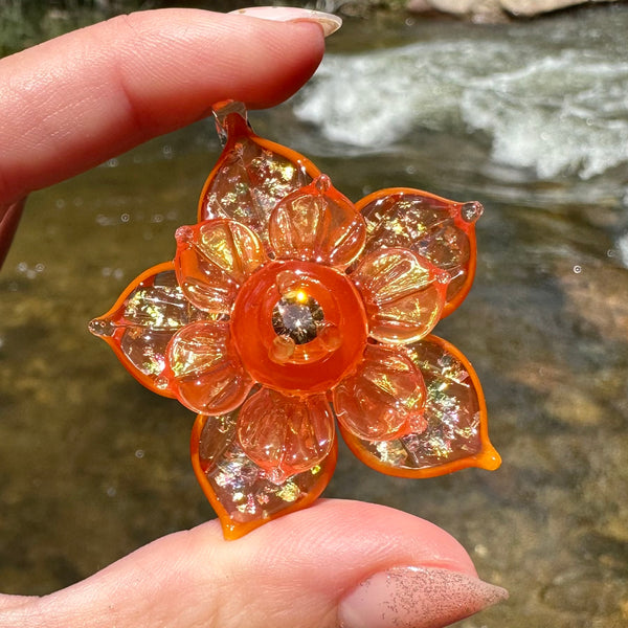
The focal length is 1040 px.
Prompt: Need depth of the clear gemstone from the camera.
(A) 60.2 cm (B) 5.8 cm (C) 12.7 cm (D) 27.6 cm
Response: C

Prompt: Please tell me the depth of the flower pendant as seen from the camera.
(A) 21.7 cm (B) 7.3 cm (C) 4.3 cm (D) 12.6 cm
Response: D

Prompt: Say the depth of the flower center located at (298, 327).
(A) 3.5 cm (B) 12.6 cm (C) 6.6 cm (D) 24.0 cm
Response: B

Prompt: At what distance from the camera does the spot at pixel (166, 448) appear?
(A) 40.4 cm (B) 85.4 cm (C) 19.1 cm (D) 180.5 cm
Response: C

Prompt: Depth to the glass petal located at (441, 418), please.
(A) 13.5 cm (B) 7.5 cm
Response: A

